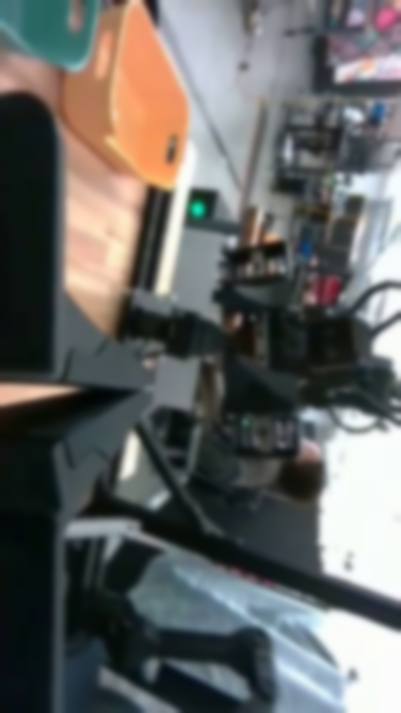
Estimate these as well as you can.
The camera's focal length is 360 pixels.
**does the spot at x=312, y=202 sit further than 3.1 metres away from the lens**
yes

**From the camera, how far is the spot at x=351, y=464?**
4.6 metres

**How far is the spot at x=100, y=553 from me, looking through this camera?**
0.7 metres

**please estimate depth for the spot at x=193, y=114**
2.6 metres

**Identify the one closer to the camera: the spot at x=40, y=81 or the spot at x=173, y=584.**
the spot at x=40, y=81

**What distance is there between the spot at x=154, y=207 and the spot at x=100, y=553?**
0.7 metres

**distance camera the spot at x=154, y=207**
0.7 metres

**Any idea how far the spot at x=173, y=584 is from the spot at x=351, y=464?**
3.1 metres

